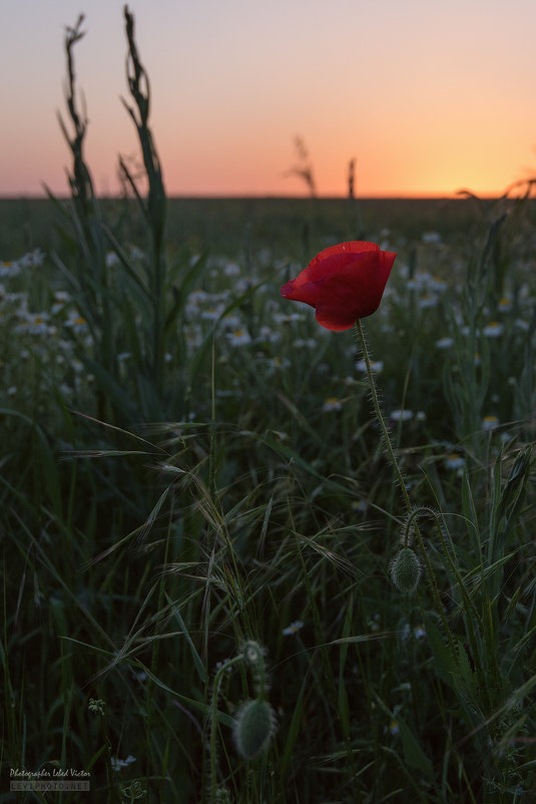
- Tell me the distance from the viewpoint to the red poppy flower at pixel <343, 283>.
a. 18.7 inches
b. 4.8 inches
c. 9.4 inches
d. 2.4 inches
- a
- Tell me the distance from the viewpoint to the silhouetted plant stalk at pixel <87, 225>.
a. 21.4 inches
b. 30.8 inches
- b
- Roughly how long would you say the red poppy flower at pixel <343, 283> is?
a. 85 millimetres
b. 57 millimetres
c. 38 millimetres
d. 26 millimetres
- b
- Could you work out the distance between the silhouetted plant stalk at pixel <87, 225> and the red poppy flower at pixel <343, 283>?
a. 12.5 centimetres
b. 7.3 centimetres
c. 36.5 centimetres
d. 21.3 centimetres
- c
